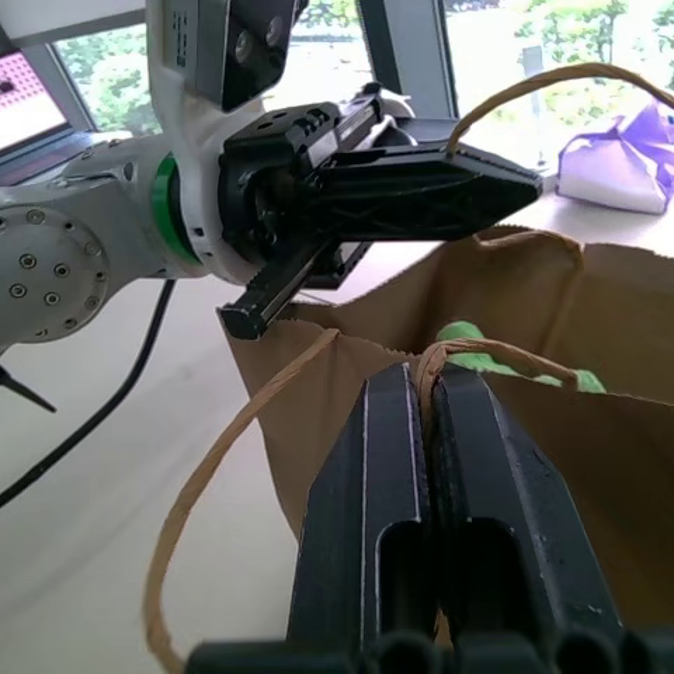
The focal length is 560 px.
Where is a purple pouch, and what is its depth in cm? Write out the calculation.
Pixel: (629, 167)
Edges: (616, 208), (631, 115)
Span in pixels = √((631 − 616)² + (208 − 115)²) = 94 px
True span ≈ 7.9 cm
Distance from the camera = focal length × true span ÷ span in pixels = 560 × 7.9 ÷ 94 = 47.1 cm
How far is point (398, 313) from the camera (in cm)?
20.2
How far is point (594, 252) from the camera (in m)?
0.222
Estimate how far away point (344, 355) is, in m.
0.150
